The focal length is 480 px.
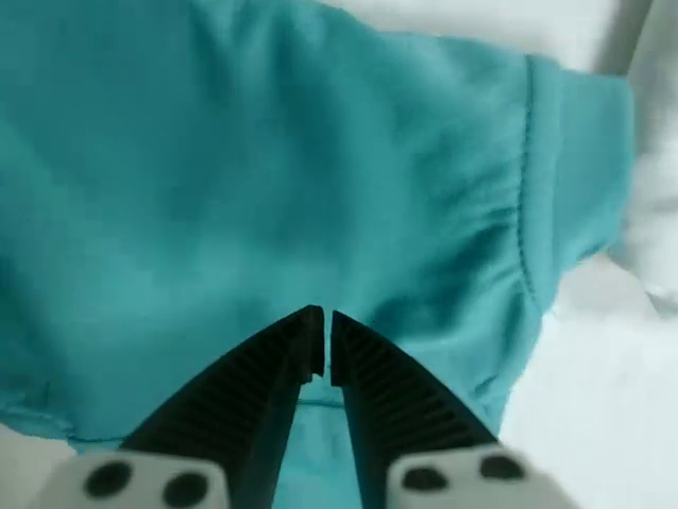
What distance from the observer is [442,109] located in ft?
0.436

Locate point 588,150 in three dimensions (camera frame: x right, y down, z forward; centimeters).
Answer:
(6.5, -2.9, 13.1)

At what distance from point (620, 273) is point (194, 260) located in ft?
0.435

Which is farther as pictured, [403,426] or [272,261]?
[272,261]

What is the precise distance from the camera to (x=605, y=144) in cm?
12.9

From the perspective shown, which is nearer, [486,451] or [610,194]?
[486,451]

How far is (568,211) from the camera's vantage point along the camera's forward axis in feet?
0.445

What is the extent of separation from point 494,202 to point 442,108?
3.0 cm

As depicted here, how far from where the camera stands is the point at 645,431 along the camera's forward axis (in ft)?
0.548

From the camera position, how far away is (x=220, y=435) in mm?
86

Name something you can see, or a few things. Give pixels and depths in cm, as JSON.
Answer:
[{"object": "sleeve", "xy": [572, 180], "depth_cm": 13.4}, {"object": "teal shirt", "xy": [266, 191], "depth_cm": 14.0}]

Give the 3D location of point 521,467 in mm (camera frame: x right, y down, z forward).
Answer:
(27, 33, 76)

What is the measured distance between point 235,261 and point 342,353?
0.048 metres

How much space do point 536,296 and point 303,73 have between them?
0.305 ft

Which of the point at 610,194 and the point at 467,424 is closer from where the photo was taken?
the point at 467,424

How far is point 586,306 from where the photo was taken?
15.5 cm

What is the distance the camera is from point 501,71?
13.2 centimetres

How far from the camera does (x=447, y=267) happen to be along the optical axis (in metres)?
0.141
